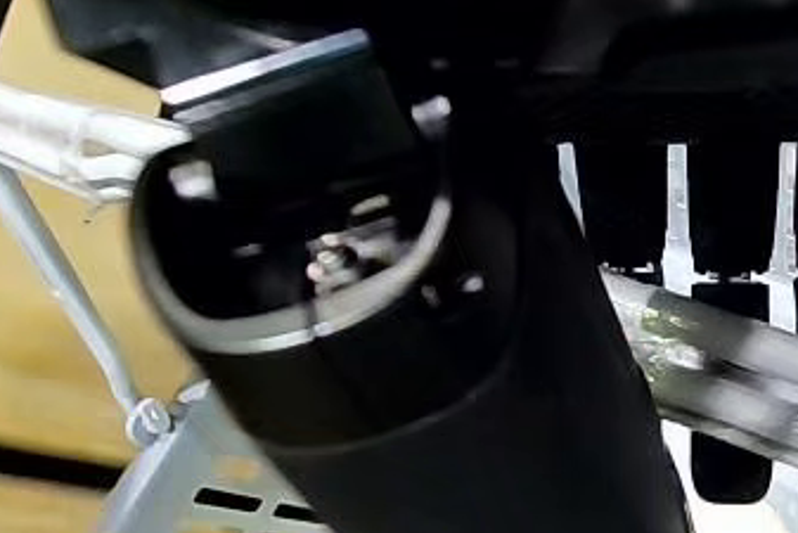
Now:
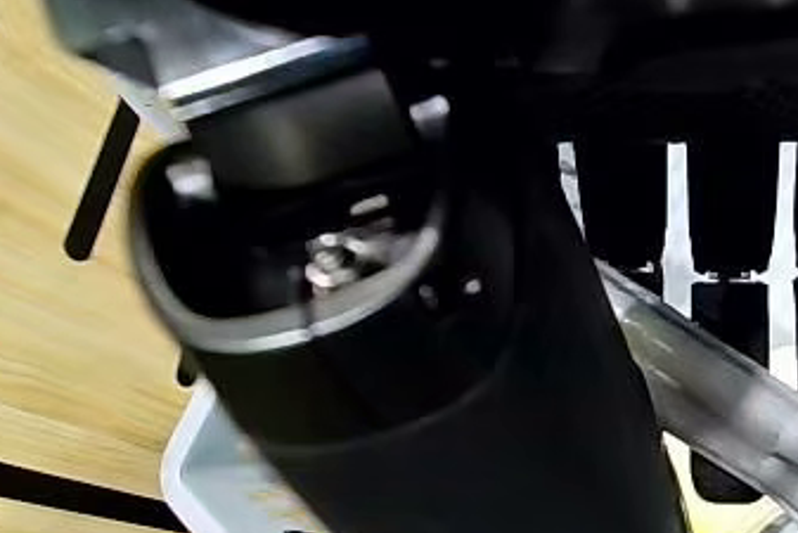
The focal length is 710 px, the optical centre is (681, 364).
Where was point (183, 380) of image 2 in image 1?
hidden
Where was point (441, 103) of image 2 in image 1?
on the gripper
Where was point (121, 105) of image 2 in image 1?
hidden
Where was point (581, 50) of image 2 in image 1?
on the gripper
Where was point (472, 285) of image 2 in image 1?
on the gripper
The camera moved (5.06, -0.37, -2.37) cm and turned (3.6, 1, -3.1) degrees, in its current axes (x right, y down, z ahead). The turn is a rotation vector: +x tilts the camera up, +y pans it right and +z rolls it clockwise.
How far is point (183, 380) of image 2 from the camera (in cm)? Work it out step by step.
Same point in image 1: hidden, so can't triangulate
Depth ≈ 46.2 cm
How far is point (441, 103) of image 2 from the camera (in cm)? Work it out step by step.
Same point in image 1: it moves with the camera, so can't triangulate
Depth ≈ 5.5 cm
